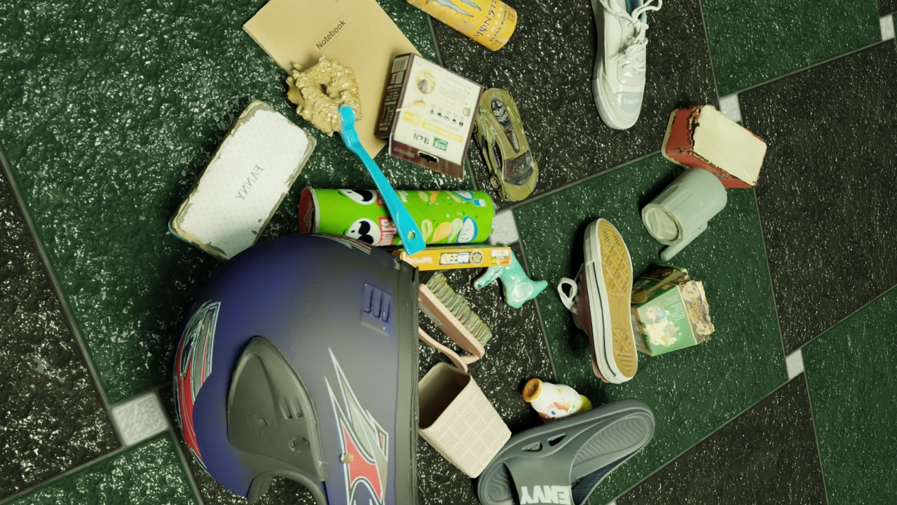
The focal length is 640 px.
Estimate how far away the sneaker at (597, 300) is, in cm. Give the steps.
Edge pixels: (597, 218), (607, 382)
Physical span parallel to the image plane ≈ 23.5 cm
Span in the image = √((607 − 597)² + (382 − 218)²) = 164 px
Depth = focal length × physical span ÷ span in the image = 640 × 23.5 ÷ 164 = 91.7 cm
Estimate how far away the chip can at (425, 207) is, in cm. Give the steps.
Edge pixels: (298, 216), (493, 219)
Physical span parallel to the image plane ≈ 23.6 cm
Span in the image = √((493 − 298)² + (219 − 216)²) = 195 px
Depth = focal length × physical span ÷ span in the image = 640 × 23.6 ÷ 195 = 77.5 cm
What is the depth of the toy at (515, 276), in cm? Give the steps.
Edge pixels: (488, 267), (527, 301)
Physical span parallel to the image plane ≈ 7.0 cm
Span in the image = √((527 − 488)² + (301 − 267)²) = 52 px
Depth = focal length × physical span ÷ span in the image = 640 × 7.0 ÷ 52 = 86.2 cm
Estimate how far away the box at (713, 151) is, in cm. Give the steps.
Edge pixels: (668, 121), (761, 166)
Physical span parallel to the image plane ≈ 16.5 cm
Span in the image = √((761 − 668)² + (166 − 121)²) = 103 px
Depth = focal length × physical span ÷ span in the image = 640 × 16.5 ÷ 103 = 102.5 cm
